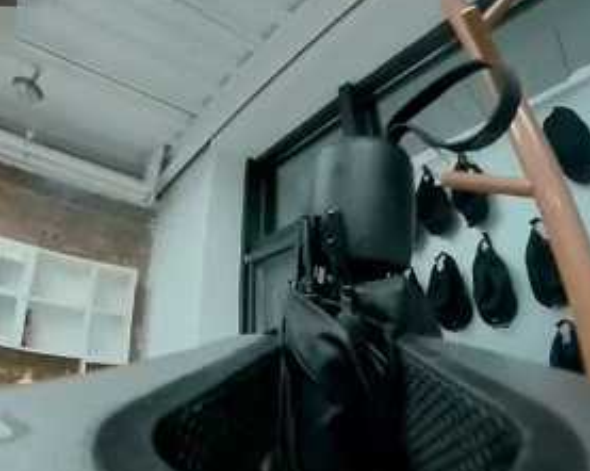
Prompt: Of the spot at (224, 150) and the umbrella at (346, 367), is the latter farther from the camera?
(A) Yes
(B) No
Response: (B)

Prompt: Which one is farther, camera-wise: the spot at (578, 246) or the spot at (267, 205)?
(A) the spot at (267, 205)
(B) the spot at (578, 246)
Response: (A)

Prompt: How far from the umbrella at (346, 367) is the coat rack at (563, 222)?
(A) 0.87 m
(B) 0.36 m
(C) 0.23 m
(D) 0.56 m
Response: (C)

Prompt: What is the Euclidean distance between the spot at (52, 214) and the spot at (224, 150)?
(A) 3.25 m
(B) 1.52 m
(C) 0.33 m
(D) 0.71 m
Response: (B)

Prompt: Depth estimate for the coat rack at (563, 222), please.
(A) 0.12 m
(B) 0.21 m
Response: (B)

